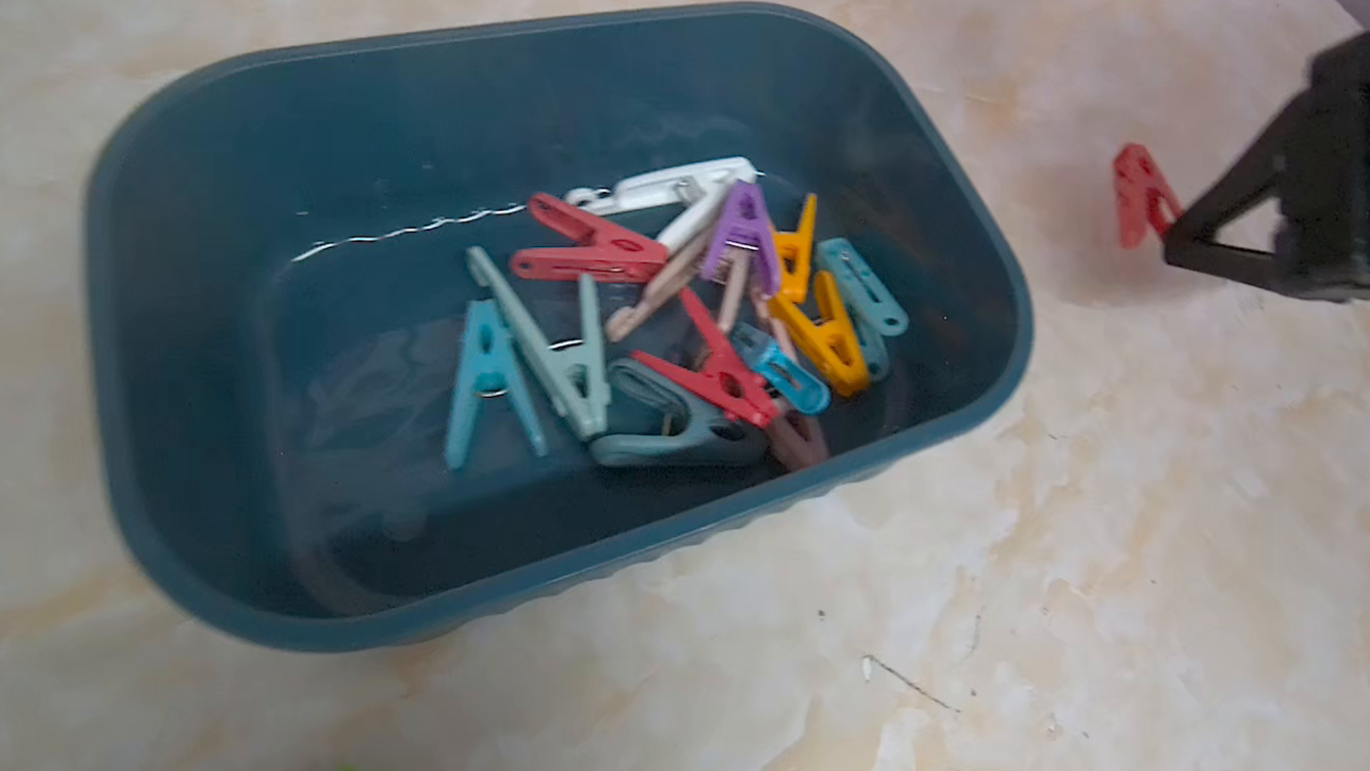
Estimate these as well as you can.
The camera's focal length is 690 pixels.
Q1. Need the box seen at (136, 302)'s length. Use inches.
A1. 9.7

